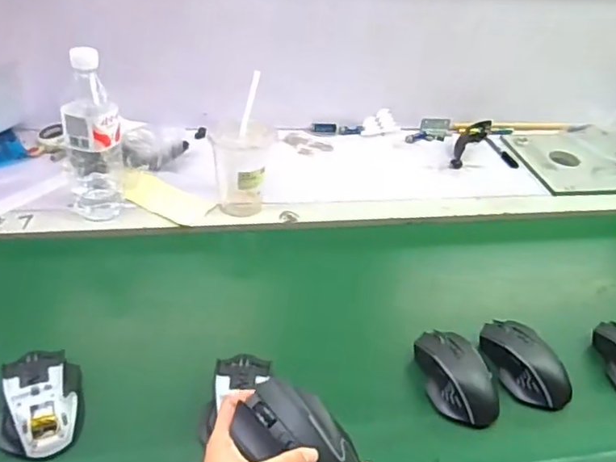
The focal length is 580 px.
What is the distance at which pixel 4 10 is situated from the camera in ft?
2.724

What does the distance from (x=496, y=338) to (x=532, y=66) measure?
64.2cm

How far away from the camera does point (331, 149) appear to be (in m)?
1.029

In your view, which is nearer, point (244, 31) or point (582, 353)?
point (582, 353)

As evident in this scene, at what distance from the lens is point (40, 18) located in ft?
2.803

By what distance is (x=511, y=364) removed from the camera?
643 millimetres

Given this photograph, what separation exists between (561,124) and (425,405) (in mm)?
788

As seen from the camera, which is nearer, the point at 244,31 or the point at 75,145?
the point at 75,145

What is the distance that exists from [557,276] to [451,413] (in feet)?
1.011

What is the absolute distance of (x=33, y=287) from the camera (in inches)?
30.92

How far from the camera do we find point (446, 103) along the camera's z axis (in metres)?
1.103

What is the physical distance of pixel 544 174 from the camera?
100.8cm

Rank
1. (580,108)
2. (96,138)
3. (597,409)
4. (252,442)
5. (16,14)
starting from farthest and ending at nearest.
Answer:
1. (580,108)
2. (16,14)
3. (96,138)
4. (597,409)
5. (252,442)

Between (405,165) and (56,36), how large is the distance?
59.8 centimetres

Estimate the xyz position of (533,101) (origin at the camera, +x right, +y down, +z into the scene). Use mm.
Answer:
(450, -259, 1131)

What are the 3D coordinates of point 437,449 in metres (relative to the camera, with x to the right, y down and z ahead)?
(0.130, 0.217, 0.581)

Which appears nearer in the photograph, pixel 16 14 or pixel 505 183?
pixel 16 14

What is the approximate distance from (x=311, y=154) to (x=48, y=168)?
1.381 feet

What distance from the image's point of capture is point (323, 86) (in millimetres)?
1039

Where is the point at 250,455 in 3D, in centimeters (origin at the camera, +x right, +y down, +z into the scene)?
(-4.3, 16.8, 44.0)

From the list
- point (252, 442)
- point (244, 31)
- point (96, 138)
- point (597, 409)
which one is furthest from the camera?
point (244, 31)

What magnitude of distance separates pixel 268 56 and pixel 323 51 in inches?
3.82

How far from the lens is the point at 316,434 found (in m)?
0.446
